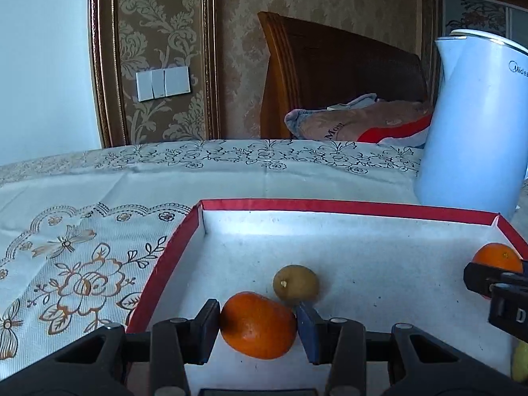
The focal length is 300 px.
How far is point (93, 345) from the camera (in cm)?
8.0
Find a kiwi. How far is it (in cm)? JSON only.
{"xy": [295, 282], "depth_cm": 19.6}
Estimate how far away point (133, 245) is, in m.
0.267
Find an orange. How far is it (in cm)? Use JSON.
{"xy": [257, 325], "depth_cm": 13.9}
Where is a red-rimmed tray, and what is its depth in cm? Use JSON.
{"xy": [341, 207], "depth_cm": 26.2}
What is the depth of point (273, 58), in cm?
99.4
